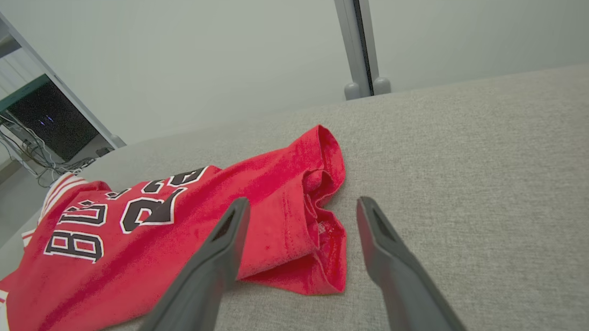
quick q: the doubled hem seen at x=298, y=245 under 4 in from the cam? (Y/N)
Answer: N.
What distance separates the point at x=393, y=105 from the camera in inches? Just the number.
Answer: 11.9
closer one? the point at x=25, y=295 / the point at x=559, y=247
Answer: point at x=559, y=247
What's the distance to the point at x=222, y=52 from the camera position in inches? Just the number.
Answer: 26.2
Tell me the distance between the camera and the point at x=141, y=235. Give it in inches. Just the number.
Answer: 8.8
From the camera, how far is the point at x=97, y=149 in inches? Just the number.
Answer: 62.4
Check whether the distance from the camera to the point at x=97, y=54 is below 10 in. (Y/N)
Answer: N.
